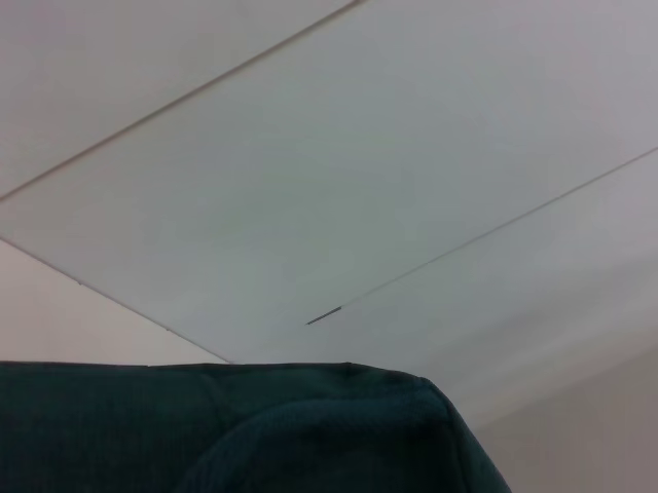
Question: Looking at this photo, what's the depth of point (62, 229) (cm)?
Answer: about 42.8 cm

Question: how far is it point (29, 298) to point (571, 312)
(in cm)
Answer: about 82.8 cm

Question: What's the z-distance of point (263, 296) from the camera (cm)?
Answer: about 60.1 cm

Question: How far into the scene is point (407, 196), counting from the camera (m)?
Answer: about 0.539 m

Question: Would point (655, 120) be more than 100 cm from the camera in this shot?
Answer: no

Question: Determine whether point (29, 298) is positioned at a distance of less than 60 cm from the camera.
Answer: yes

